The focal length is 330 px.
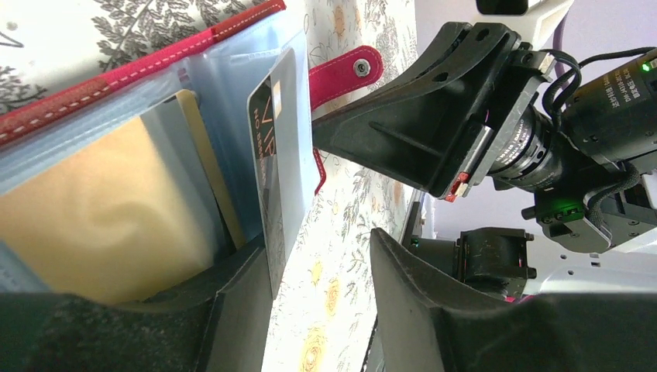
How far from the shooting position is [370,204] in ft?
1.048

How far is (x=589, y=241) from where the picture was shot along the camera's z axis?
266mm

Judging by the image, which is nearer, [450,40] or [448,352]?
[448,352]

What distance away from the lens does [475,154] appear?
195 millimetres

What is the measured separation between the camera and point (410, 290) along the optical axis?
7.8 centimetres

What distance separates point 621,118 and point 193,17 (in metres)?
0.240

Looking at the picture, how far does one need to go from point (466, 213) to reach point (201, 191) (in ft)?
2.429

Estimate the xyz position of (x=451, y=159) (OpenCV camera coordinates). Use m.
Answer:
(0.072, -0.018, 0.198)

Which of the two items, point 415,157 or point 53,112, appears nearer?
point 53,112

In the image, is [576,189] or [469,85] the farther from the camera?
[576,189]

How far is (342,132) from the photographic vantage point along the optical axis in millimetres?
185

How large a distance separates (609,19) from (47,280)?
681 mm

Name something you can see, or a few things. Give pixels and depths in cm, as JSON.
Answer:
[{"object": "gold card", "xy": [101, 209], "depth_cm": 8.5}, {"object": "black VIP card", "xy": [267, 178], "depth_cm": 11.1}]

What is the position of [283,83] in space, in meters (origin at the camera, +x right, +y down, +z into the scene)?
(-0.016, -0.036, 0.112)

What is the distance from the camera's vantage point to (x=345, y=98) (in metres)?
0.249

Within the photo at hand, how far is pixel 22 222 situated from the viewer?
7.0 cm

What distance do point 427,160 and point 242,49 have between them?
0.129 metres

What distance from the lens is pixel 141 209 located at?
0.096 metres
